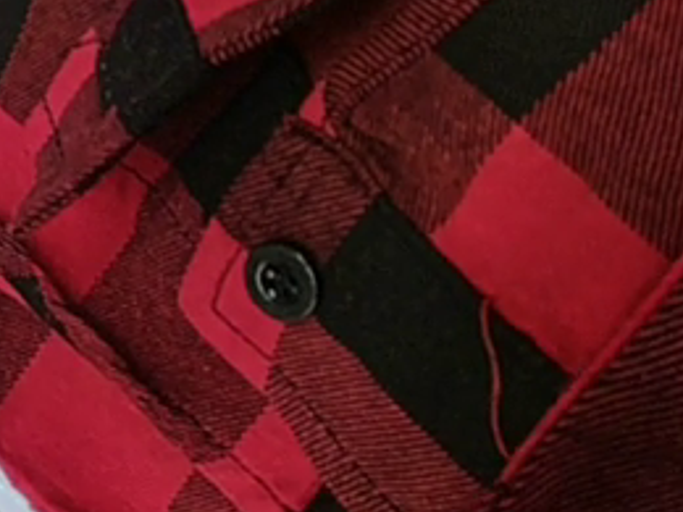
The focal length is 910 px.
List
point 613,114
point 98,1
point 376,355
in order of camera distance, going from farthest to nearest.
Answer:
point 98,1, point 376,355, point 613,114

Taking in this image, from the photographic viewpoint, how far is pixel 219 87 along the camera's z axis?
13.6cm

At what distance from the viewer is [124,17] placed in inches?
5.19

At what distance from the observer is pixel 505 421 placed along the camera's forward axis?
0.371 feet

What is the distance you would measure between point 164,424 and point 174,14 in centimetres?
6.4

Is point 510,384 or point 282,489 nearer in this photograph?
point 510,384

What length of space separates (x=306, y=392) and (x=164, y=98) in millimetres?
47

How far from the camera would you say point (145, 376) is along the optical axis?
0.150m

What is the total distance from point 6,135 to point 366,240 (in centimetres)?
7.8

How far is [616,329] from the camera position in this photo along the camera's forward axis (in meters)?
0.102

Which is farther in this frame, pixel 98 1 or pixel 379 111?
pixel 98 1

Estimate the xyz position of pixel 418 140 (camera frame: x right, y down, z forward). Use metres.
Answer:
(0.010, -0.015, 0.116)

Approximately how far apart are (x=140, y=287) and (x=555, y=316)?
75 millimetres

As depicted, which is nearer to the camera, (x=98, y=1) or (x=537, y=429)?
(x=537, y=429)

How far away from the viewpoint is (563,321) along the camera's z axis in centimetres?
10.7

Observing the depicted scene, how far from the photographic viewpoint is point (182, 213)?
0.475 ft

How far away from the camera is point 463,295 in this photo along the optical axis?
0.114 m

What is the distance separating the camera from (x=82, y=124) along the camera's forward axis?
13.3 centimetres

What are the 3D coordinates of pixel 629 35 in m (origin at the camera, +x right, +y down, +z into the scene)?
(0.034, -0.026, 0.103)

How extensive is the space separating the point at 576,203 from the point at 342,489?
55 mm

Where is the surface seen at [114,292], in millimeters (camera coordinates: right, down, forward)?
(-39, 7, 154)

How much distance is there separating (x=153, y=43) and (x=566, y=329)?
0.225 ft

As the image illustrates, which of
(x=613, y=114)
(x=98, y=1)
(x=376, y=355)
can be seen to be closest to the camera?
(x=613, y=114)
